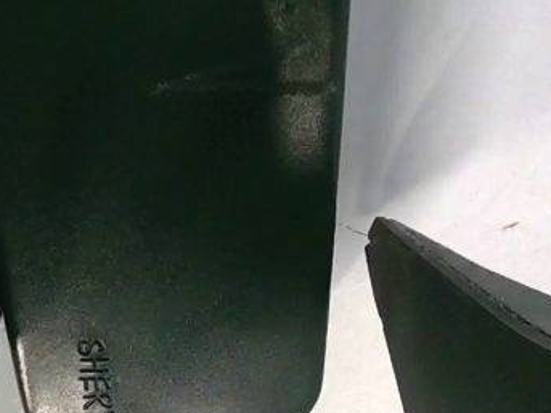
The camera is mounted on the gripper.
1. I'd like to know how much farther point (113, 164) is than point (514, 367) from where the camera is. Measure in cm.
2.8 cm
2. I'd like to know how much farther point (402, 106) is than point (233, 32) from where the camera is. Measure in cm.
4.6 cm
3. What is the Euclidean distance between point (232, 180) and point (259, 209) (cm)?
0.9 cm
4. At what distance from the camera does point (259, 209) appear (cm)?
12.6 cm
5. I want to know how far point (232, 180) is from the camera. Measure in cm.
12.2 cm
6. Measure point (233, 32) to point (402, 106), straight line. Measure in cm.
5.9 cm
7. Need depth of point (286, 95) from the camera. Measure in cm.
11.7 cm
